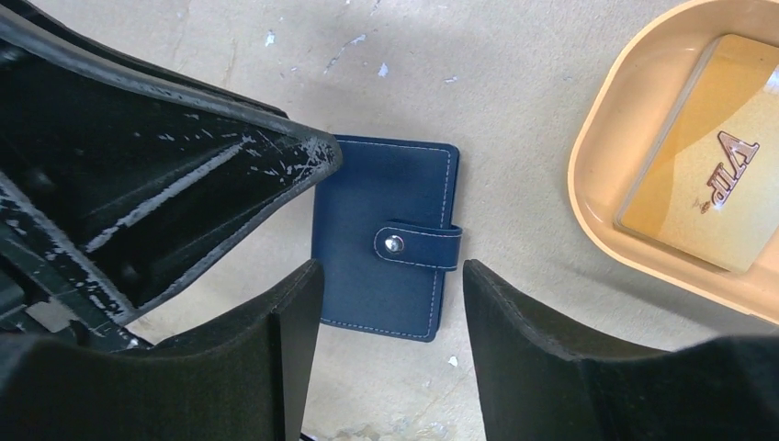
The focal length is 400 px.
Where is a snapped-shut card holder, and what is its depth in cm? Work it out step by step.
Location: (385, 241)
Edges: (378, 333), (394, 139)
Size in pixels = √((394 - 378)² + (333 - 139)²) = 195 px
Real size ≈ 10.3 cm
Distance = focal length × real size / size in pixels = 400 × 10.3 / 195 = 21.1 cm
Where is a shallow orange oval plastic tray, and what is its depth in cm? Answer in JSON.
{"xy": [653, 66], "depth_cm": 17.7}
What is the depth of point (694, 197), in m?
0.169
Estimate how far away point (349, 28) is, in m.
0.214
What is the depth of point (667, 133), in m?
0.170
